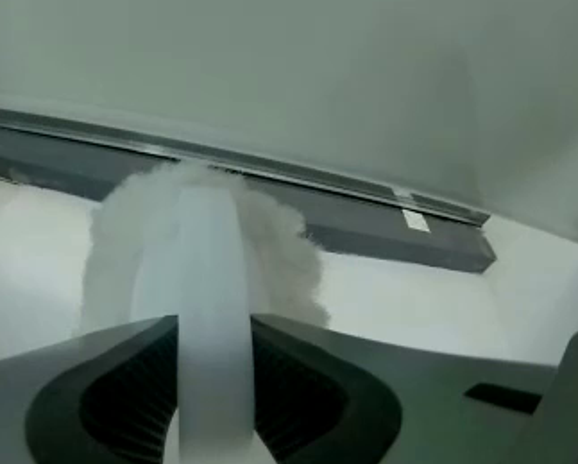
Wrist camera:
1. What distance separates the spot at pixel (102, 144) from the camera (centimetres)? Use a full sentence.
The camera is separated from the spot at pixel (102, 144) by 32.5 cm.
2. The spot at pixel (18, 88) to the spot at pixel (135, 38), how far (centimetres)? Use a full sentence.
In the real scene, the spot at pixel (18, 88) and the spot at pixel (135, 38) are separated by 25.8 cm, point to point.
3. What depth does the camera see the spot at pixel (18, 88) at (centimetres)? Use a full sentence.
The spot at pixel (18, 88) sits 26.7 cm from the camera.
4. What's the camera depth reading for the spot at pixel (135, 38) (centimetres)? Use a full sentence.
Relative to the camera, the spot at pixel (135, 38) sits at a depth of 26.6 cm.
